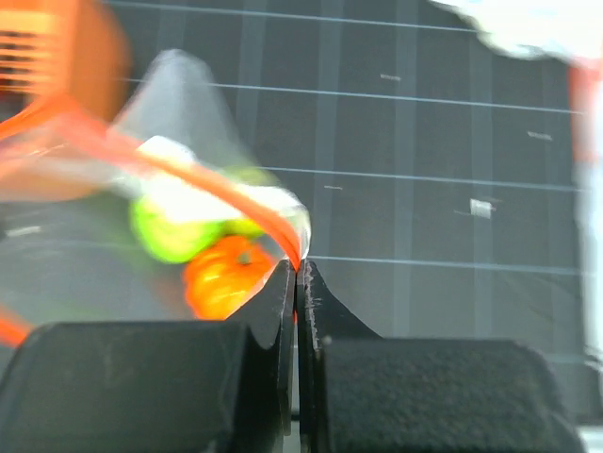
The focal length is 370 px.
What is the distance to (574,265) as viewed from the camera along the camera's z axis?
0.47m

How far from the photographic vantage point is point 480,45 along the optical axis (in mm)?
507

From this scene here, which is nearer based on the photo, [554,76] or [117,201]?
[117,201]

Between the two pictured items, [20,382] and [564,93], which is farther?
[564,93]

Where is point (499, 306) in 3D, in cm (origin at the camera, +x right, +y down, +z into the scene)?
(24.8, 10.1, 46.1)

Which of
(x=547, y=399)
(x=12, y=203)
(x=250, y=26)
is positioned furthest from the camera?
(x=250, y=26)

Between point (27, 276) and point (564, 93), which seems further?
point (564, 93)

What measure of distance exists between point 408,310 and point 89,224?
40.7 centimetres

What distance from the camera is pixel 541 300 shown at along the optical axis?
464mm

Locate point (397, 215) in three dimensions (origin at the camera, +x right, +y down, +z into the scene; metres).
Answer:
(0.120, -0.013, 0.470)

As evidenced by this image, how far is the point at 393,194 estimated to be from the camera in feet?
1.55

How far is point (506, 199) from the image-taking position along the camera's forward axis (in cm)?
48.0

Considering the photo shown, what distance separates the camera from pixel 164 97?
0.47 meters

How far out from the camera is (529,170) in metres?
0.49

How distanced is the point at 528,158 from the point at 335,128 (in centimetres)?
26.0

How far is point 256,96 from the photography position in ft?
1.59

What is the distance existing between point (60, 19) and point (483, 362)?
1.566 feet

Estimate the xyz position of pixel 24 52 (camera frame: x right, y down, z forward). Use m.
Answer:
(-0.348, -0.216, 0.456)

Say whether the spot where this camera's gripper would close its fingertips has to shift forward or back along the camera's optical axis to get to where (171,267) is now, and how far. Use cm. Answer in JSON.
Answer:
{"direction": "forward", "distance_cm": 30.1}

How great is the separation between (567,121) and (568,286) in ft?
0.73

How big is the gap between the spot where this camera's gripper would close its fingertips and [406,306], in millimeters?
343

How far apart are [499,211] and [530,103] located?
0.526 ft

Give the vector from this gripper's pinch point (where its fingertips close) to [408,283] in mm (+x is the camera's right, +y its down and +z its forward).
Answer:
(134, 54, 310)

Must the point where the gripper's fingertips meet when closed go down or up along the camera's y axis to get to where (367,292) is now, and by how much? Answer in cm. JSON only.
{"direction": "down", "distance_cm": 6.3}

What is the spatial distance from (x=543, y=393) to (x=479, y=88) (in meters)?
0.55

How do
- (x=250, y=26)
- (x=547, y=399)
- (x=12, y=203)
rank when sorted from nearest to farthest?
(x=547, y=399) < (x=12, y=203) < (x=250, y=26)

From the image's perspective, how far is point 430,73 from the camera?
498mm
